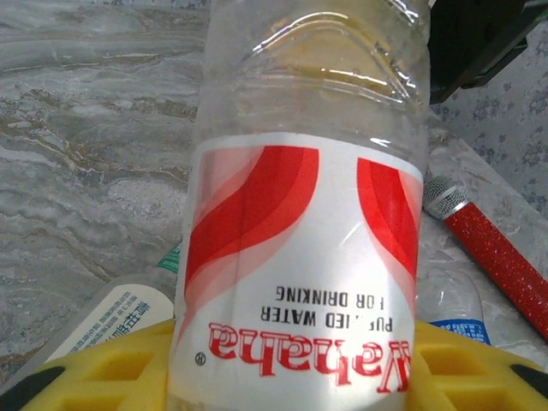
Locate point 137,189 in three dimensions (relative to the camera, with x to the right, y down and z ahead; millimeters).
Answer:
(-123, -14, 293)

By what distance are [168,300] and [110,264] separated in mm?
89

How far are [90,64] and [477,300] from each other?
1.459ft

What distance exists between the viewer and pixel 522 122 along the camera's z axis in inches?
22.12

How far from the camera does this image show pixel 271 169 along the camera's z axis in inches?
2.38

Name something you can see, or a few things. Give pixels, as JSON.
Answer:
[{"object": "Wahaha water bottle", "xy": [300, 232]}]

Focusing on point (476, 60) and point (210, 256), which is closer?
point (210, 256)

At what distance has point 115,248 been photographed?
0.839 feet

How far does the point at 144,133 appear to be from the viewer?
33.4 cm

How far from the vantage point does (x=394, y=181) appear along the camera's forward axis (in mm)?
64

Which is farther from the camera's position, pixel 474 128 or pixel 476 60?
pixel 474 128

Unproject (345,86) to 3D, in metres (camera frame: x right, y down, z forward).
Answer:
(0.013, -0.023, 0.066)

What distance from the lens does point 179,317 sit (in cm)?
6.5

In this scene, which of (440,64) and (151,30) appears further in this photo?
(151,30)

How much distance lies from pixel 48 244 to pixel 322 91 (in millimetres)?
253

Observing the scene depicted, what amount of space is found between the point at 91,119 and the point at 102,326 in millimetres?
231

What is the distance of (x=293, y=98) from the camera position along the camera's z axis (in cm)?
6.4

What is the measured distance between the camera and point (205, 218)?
6.4cm
